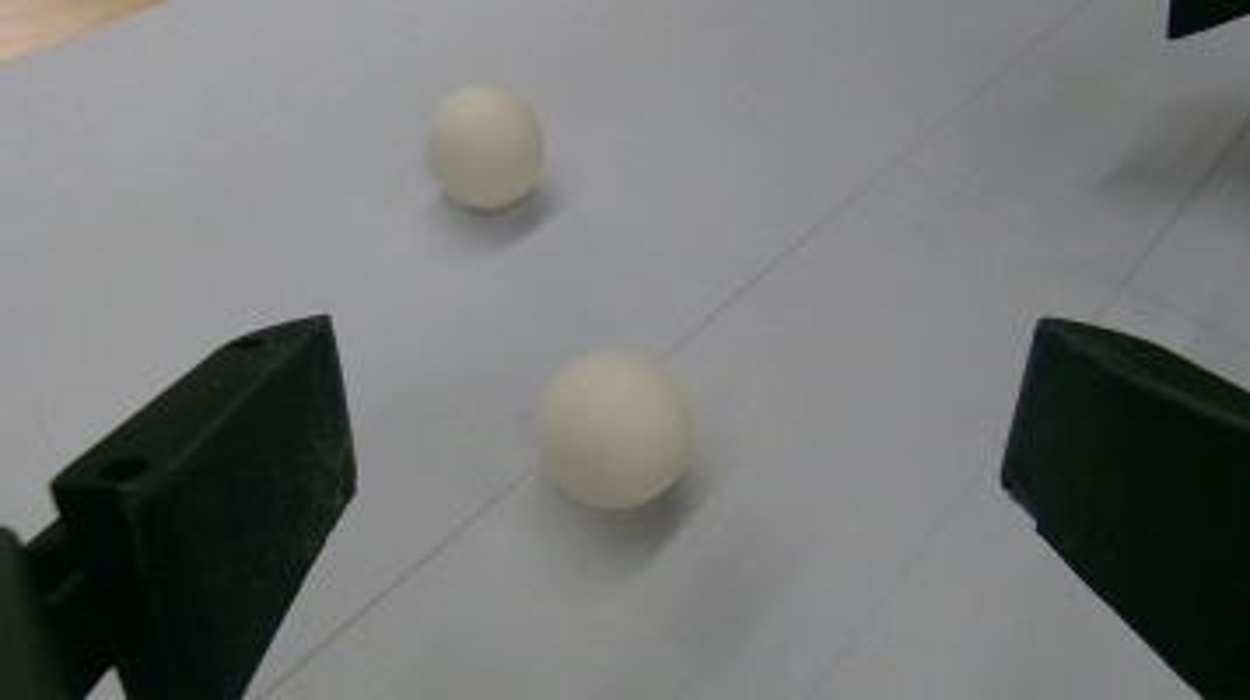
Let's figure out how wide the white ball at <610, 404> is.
3.8cm
